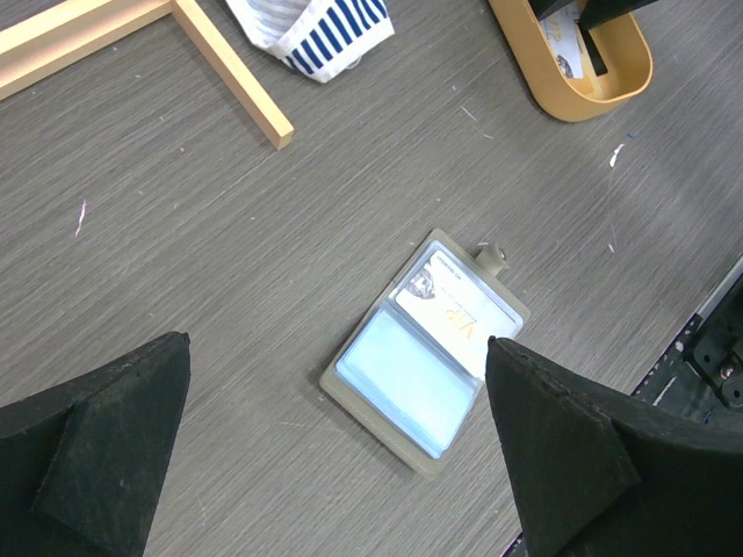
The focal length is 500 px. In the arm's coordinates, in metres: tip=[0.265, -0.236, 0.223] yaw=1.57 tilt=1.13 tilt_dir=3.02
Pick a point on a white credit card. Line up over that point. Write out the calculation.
White credit card: pixel (452, 308)
Spot straight below the gripper: (269, 377)
Offset right in the image ≈ 0.133 m
Offset up in the image ≈ 0.051 m
Image right, in the arm's axes = (cos(yaw), sin(yaw)) = (cos(1.57), sin(1.57)) = (0.001, 1.000)
Image up, in the arm's axes = (-sin(yaw), cos(yaw)) = (-1.000, 0.001)
Move = offset right × image right + offset up × image up = 0.133 × (0.001, 1.000) + 0.051 × (-1.000, 0.001) = (-0.051, 0.133) m
New position = tip + move = (0.265, -0.236) + (-0.051, 0.133) = (0.214, -0.103) m
Length of the move = √((-0.051)² + 0.133²) = 0.142 m
Lined up already (within 0.02 m)? 0.142 ≥ 0.02, so no
